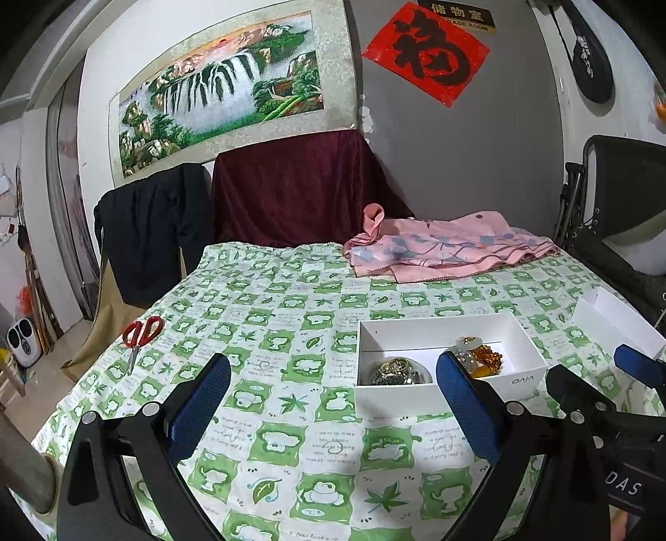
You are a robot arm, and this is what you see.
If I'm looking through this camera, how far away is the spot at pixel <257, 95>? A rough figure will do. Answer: 25 inches
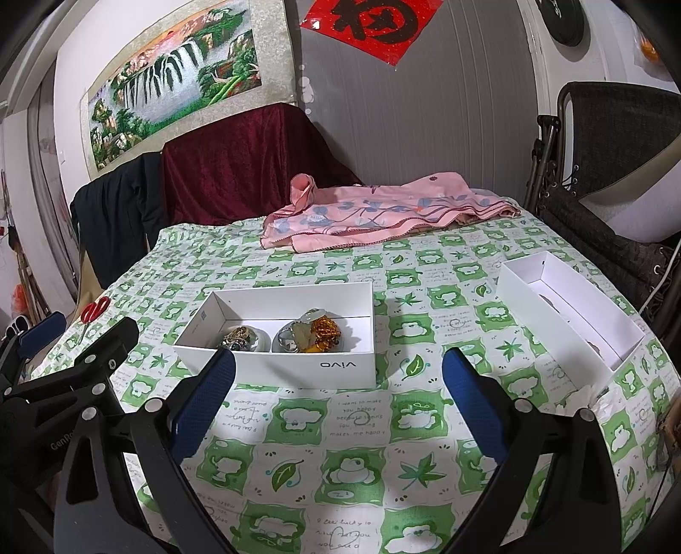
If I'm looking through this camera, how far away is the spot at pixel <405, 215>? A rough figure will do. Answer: 18 inches
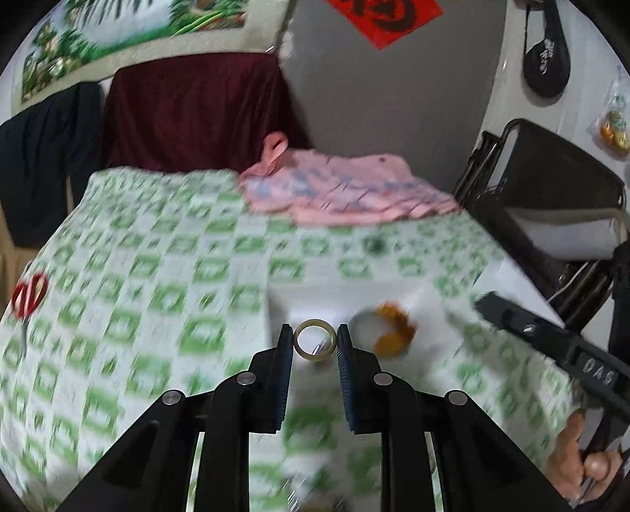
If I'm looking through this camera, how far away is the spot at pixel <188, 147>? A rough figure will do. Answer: 18 inches
